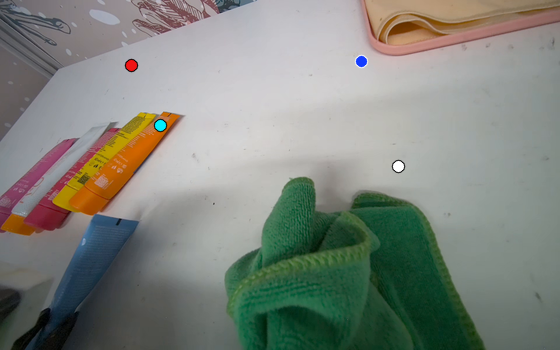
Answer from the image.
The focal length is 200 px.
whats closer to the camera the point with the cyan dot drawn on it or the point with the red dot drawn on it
point with the cyan dot drawn on it
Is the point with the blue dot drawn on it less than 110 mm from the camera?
No
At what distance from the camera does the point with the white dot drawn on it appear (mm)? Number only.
141
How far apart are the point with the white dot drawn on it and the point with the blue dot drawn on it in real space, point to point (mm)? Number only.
109
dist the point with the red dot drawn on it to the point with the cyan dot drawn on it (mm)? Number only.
254
